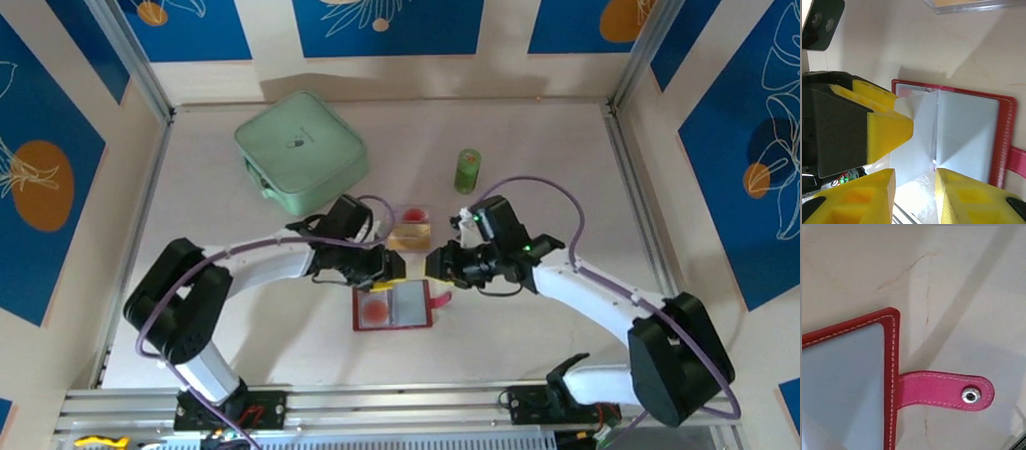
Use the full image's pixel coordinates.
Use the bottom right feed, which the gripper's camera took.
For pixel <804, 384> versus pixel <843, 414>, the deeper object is pixel <843, 414>.
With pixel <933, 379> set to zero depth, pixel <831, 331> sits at -54 mm.
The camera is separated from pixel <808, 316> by 121 mm.
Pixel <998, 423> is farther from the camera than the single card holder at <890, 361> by 169 mm.
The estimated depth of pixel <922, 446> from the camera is 223 mm.
